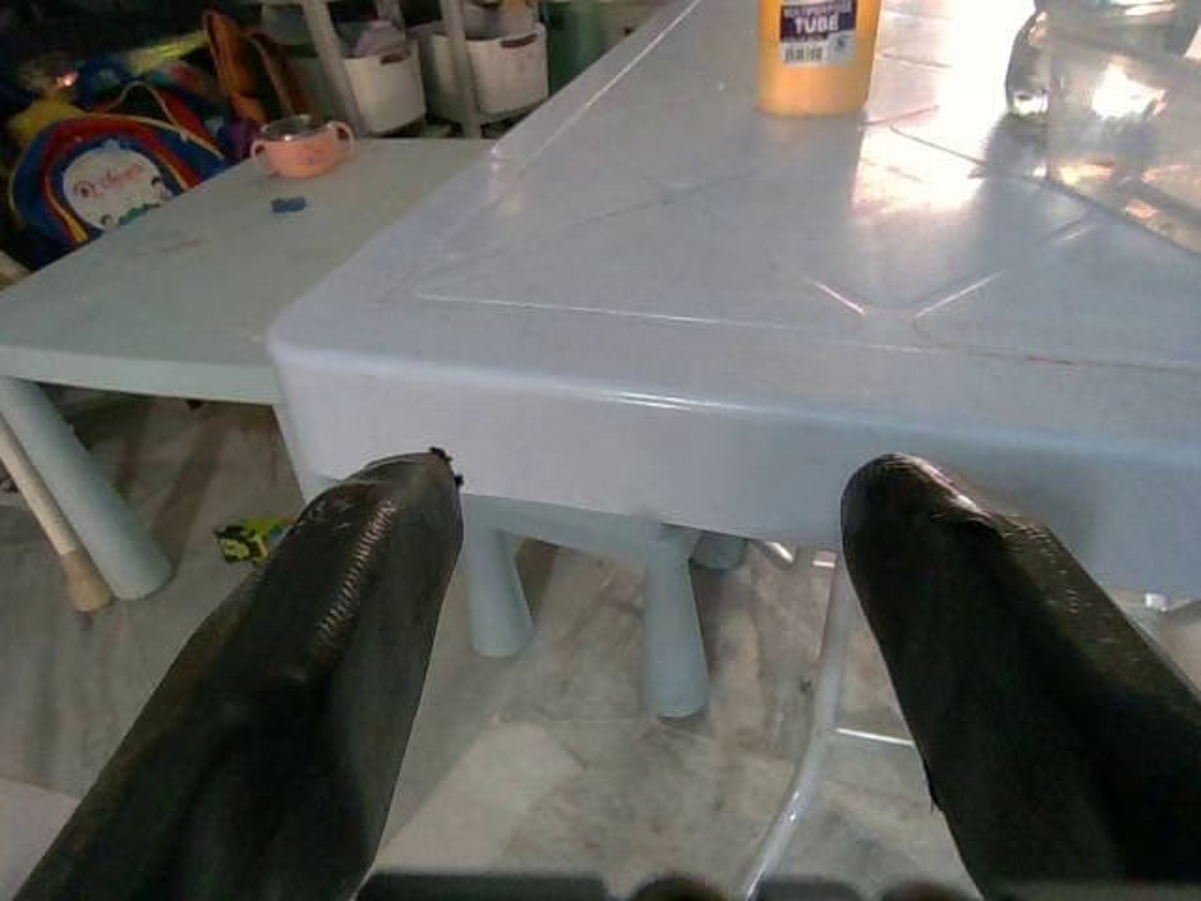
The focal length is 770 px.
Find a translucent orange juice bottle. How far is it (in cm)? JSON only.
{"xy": [815, 42], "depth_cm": 33.2}
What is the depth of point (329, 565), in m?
0.069
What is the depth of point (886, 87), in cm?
37.9
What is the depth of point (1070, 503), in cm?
15.6
